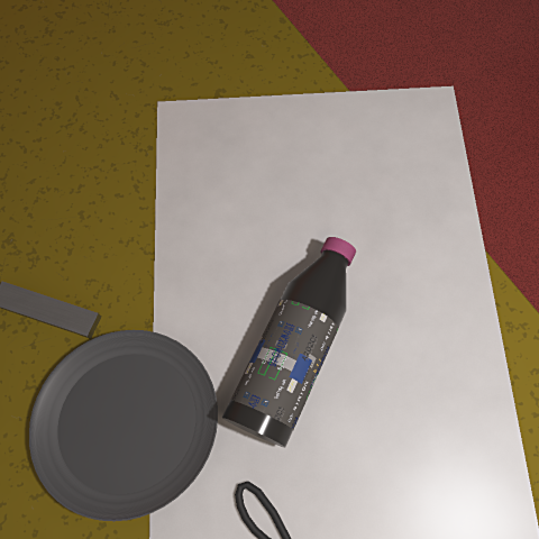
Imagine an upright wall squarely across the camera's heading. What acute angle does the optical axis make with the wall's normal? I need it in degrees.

69°.

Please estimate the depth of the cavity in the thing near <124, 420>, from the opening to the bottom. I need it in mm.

9 millimeters.

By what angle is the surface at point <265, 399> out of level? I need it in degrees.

1°.

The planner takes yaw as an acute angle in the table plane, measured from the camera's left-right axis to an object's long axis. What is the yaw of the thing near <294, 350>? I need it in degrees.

64°.

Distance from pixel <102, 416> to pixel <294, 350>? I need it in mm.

180 millimeters.

